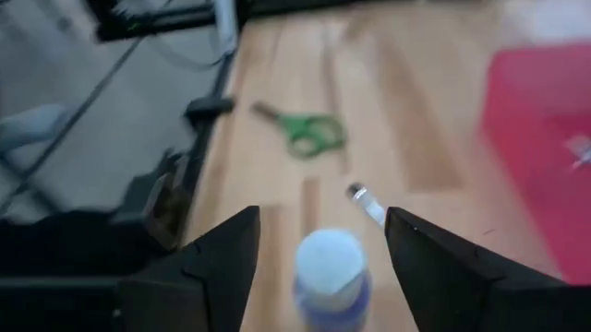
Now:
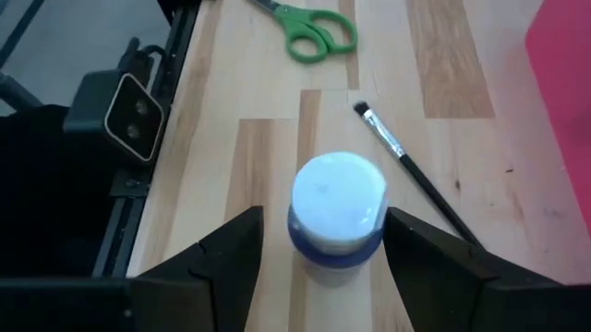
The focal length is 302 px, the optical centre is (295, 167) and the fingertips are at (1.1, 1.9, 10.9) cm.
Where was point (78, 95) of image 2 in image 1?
[127, 193]
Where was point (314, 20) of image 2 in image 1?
[309, 124]
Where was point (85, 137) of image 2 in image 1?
[128, 228]
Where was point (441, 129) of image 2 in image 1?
[422, 201]
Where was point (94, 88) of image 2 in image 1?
[138, 188]
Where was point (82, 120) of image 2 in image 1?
[127, 213]
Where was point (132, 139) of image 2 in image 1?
[162, 228]
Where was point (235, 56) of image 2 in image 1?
[246, 156]
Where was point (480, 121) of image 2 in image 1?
[453, 192]
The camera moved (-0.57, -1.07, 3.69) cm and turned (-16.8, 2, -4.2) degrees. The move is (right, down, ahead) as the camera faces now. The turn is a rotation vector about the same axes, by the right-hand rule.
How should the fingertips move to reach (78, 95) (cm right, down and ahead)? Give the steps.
In image 1: (127, 193)
Lens distortion: small
Corrected for the turn = (127, 193) rotated by (16.8, -2, 4.2) degrees = (110, 90)
Parallax in x = 110 - 78 = 32 px
Pixels from centre = 110 - 295 = -185 px
Depth = (focal length * move right - pixels from centre * move ahead) / parallax = (302 * (-0.57) - (-185) * 3.69) / 32 = (-172.14 - (-682.65)) / 32 = 510.51 / 32 = 16.0 cm
Right of the camera: about -11.7 cm
Down from the camera: about -3.9 cm
Offset = (right, down, depth) - fingertips = (-11.7, -3.9, 16.0) - (1.1, 1.9, 10.9) = (-12.8, -5.8, 5.1) cm
Between the fingers? no
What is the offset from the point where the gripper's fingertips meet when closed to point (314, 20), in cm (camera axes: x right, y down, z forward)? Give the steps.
In image 1: (309, 124)
Lens distortion: small
Corrected for the turn = (309, 124) rotated by (16.8, -2, 4.2) degrees = (306, 28)
Parallax in x = 306 - 314 = -8 px, too small to triangulate
Depth: about 25.7 cm
Right of the camera = (x - centre x) * depth / focal length = (314 - 295) * 25.7 / 302 = 1.6 cm
Down from the camera = (y - centre y) * depth / focal length = (20 - 167) * 25.7 / 302 = -12.5 cm
Offset = (right, down, depth) - fingertips = (1.6, -12.5, 25.7) - (1.1, 1.9, 10.9) = (0.5, -14.4, 14.8) cm
Between the fingers? no
